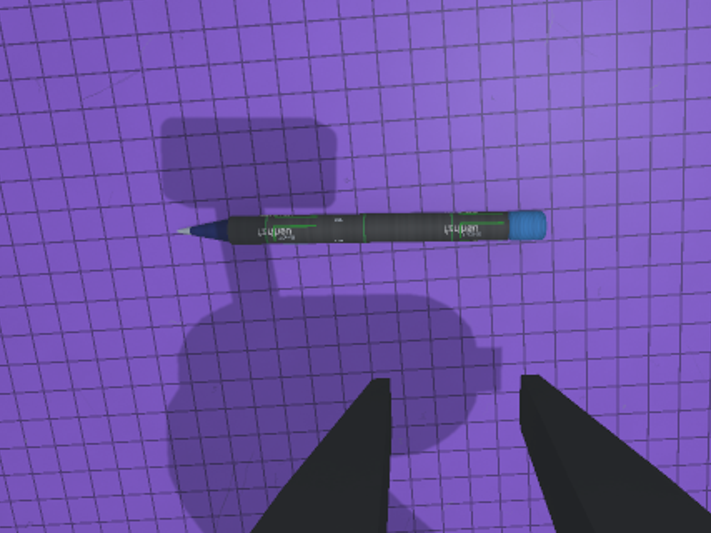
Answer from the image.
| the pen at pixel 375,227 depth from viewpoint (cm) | 20.4 |
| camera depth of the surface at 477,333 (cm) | 21.9 |
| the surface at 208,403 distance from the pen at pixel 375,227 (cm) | 9.6 |
